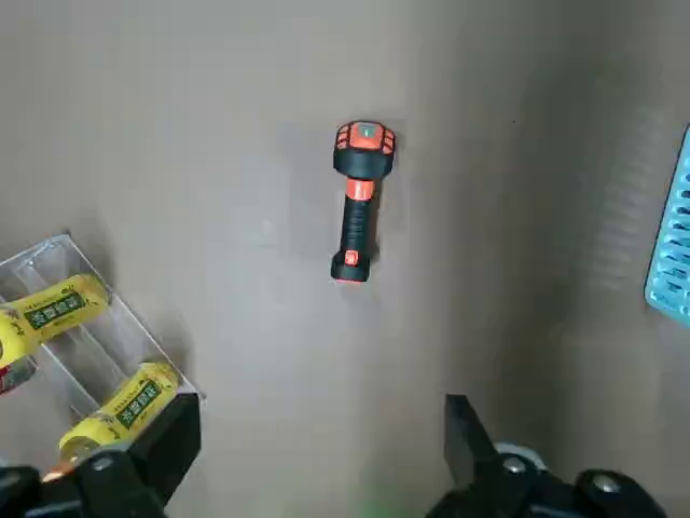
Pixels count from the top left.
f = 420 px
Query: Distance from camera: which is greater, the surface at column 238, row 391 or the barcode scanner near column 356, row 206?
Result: The surface at column 238, row 391, it's more distant.
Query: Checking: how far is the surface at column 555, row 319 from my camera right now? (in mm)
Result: Somewhere near 586 mm.
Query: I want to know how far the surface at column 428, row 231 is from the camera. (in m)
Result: The depth is 0.563 m.
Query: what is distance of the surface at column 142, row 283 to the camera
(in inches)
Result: Somewhere near 23.2 in.
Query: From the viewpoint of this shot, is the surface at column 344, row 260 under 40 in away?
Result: Yep
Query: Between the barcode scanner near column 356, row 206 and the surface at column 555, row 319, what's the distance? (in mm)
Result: roughly 330 mm
